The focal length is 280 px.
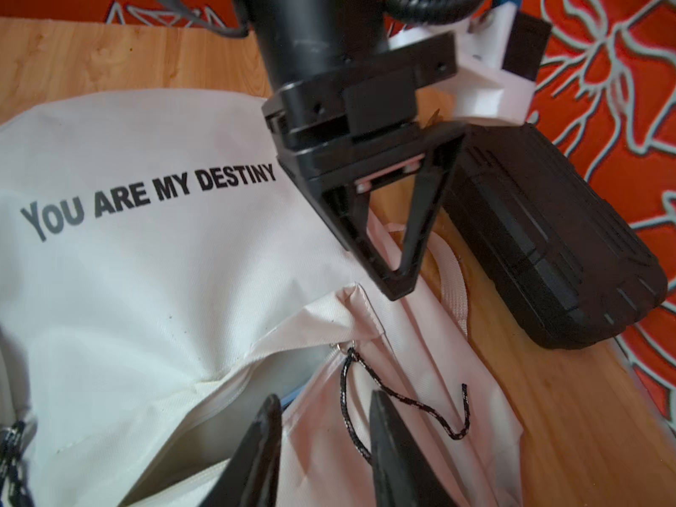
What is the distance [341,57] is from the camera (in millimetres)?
108

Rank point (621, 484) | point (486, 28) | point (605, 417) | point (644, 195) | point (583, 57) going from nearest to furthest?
point (486, 28) < point (621, 484) < point (605, 417) < point (644, 195) < point (583, 57)

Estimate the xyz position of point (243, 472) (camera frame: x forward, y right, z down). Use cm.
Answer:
(6.3, -2.1, 4.5)

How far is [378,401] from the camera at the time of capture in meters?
0.088

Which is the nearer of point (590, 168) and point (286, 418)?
point (286, 418)

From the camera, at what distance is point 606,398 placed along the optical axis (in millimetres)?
294

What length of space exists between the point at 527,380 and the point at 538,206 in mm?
160

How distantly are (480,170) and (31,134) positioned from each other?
377 millimetres

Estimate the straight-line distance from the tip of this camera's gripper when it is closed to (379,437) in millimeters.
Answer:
22

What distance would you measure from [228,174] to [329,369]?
14.6cm

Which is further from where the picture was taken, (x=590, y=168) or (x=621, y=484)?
(x=590, y=168)

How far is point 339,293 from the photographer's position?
202 millimetres

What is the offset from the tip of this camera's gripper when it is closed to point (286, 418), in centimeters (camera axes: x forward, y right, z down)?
(5.4, -2.2, 3.3)

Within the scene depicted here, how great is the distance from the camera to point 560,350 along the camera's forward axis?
30.7 centimetres

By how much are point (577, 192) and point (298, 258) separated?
0.315 metres

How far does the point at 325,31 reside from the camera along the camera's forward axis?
104mm

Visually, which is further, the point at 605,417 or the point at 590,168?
the point at 590,168

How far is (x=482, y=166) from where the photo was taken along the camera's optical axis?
0.306 m

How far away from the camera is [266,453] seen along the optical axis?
0.071m

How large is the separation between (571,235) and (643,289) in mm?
72

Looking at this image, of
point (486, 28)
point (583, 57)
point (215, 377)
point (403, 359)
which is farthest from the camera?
point (583, 57)

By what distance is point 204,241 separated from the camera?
0.597 ft

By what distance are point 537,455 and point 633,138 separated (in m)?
0.315

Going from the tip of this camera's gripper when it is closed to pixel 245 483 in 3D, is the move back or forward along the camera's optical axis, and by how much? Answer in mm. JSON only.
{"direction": "back", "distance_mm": 35}

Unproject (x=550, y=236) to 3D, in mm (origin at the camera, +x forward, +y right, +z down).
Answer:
(280, 202, -16)

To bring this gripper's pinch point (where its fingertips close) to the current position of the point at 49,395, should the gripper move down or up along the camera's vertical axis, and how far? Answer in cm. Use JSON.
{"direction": "down", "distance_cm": 2.9}

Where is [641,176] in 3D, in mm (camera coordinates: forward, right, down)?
(309, 316, -76)
